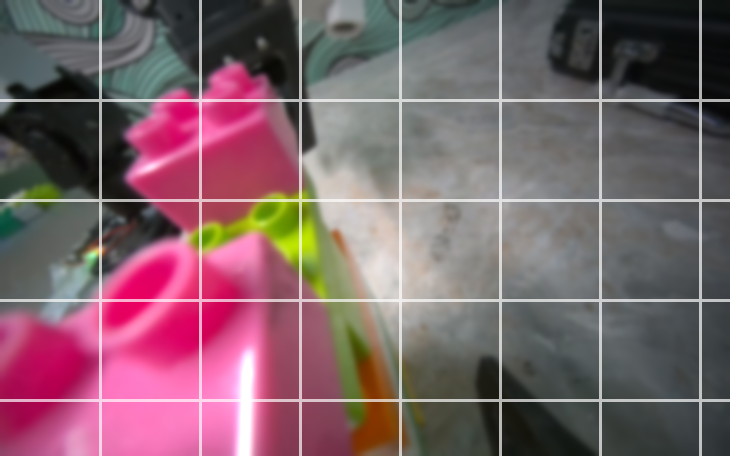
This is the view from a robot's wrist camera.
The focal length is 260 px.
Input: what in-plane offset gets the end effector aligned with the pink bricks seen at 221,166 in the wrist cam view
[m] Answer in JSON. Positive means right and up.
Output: {"right_m": -0.035, "up_m": 0.073}
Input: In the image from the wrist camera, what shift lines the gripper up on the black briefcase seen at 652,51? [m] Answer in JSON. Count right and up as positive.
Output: {"right_m": 0.239, "up_m": 0.114}
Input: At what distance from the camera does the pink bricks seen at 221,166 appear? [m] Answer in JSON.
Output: {"result_m": 0.059}
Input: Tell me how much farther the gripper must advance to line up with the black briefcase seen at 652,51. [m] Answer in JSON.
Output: {"result_m": 0.198}
